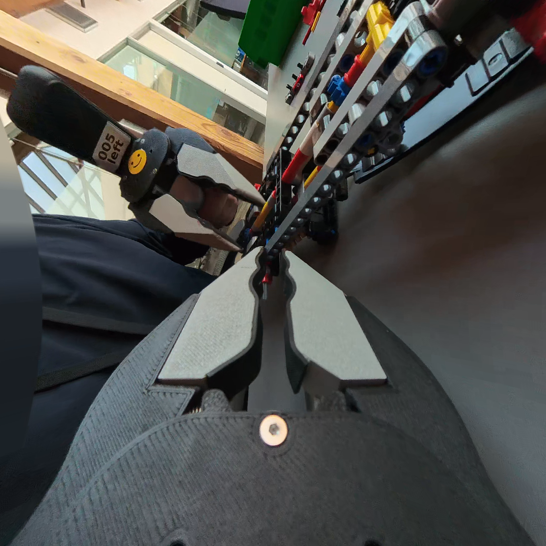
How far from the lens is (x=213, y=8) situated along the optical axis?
990 millimetres

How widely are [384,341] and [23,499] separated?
29.8 cm

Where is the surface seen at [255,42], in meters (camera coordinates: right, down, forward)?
(-0.040, -0.520, 0.516)

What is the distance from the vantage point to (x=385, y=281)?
11.7cm

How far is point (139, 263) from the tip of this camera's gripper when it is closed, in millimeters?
279

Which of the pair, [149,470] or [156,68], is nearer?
[149,470]

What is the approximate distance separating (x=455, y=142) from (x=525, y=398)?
102mm

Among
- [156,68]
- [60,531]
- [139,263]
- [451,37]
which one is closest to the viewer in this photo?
[60,531]

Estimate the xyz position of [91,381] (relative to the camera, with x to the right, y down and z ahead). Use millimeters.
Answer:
(-190, 114, 240)

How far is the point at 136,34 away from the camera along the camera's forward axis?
143.49 inches

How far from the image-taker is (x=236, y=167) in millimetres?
1068

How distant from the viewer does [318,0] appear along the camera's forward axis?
0.350 metres

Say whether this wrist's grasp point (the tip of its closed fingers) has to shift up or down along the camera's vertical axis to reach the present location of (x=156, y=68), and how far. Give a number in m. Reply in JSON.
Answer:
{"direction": "up", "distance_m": 3.346}

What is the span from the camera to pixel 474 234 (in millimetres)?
86

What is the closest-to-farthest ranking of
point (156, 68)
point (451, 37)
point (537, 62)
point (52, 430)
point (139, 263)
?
point (451, 37) → point (537, 62) → point (52, 430) → point (139, 263) → point (156, 68)

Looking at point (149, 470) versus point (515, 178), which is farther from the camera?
point (515, 178)

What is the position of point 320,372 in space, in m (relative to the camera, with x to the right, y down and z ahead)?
(0.014, 0.029, 0.067)

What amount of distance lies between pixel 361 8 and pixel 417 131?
0.061 metres

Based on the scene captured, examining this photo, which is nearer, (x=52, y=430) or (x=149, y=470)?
(x=149, y=470)

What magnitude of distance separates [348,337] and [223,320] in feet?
0.144

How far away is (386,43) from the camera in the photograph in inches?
2.75

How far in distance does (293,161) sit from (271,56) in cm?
60.5

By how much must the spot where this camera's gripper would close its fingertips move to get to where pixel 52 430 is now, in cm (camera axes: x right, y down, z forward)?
(-19.6, 15.4, 5.1)

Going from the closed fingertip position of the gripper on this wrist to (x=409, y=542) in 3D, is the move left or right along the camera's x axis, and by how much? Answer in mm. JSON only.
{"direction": "right", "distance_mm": 22}

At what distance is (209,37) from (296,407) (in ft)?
22.518

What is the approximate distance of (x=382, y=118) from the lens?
0.075m

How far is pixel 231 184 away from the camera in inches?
7.13
